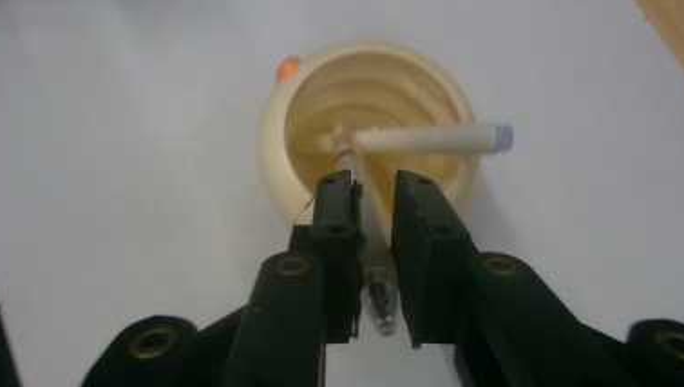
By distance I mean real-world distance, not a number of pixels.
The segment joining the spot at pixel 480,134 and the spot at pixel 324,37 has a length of 178 mm.
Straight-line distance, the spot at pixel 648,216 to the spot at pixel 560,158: 72 mm.
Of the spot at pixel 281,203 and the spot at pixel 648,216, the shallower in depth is the spot at pixel 281,203.
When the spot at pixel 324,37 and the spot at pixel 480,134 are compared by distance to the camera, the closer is the spot at pixel 480,134.
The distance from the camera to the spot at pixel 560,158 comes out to 279 mm.
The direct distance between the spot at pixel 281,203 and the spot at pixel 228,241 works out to 99 mm.
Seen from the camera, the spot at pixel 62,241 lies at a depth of 242 mm.
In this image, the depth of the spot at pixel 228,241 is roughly 250 mm.
